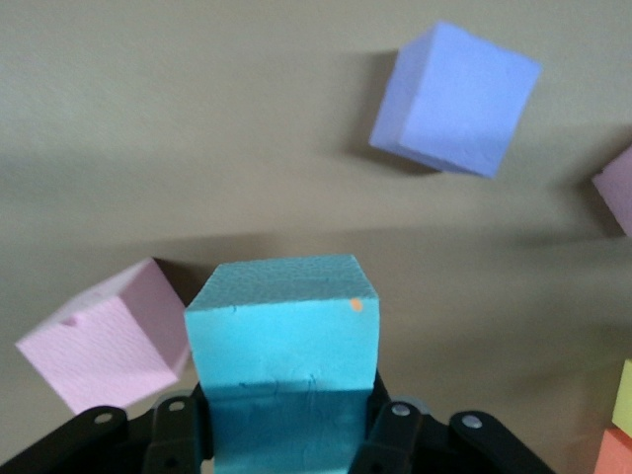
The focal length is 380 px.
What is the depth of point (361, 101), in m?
0.246
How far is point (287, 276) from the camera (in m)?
0.140
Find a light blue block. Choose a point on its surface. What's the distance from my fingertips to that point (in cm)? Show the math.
Where the fingertips would meet: at (294, 386), depth ≈ 16.4 cm
Light blue block: at (459, 89), depth ≈ 19.3 cm
Forward = object depth - fingertip depth = 19.3 - 16.4 = 2.9 cm
Right of the fingertips ≈ 8.2 cm
Down from the fingertips ≈ -13.9 cm
Straight-line distance = √(forward² + right² + down²) = √(2.9² + 8.2² + (-13.9)²) = 16.4 cm
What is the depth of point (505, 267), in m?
0.289
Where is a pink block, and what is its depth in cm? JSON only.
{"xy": [113, 346], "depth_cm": 20.5}
